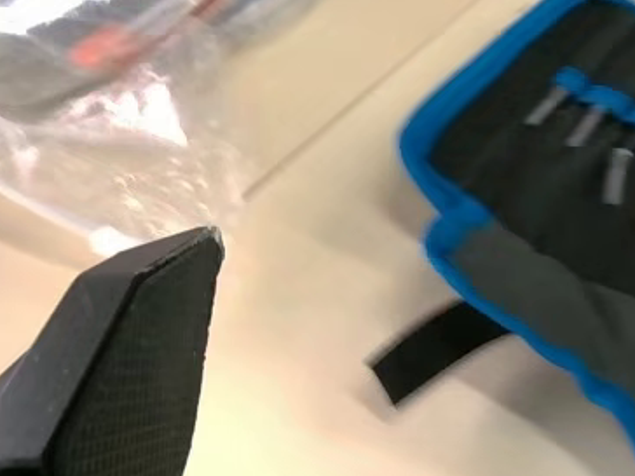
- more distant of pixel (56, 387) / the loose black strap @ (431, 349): the loose black strap @ (431, 349)
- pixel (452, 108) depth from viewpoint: 0.245 m
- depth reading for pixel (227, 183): 0.237 m
